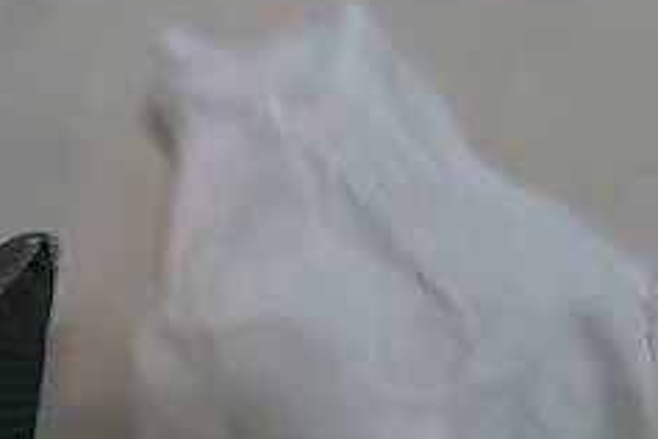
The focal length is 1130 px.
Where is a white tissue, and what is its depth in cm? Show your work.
Location: (392, 354)
Edge pixels: (157, 310), (654, 294)
Apparent size = sqrt((654 - 157)^2 + (310 - 294)^2) = 497 px
Real size ≈ 6.7 cm
Distance from the camera = focal length * real size / apparent size = 1130 * 6.7 / 497 = 15.2 cm
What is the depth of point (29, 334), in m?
0.099
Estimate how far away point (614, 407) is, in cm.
14.4
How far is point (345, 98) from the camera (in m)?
0.170
